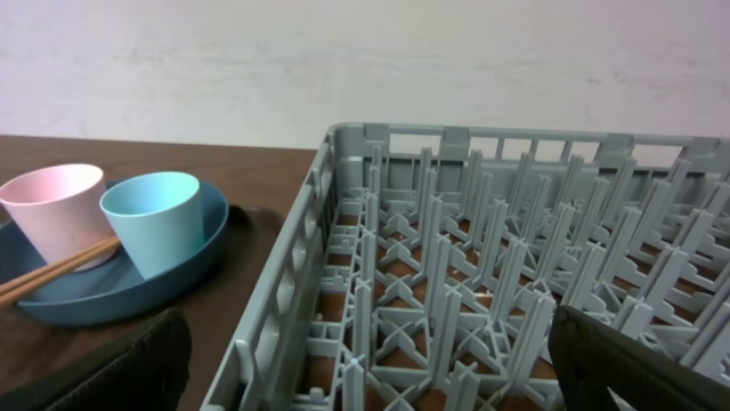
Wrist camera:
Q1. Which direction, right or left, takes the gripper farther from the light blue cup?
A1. right

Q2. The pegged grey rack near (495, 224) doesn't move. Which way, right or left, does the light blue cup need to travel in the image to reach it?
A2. right

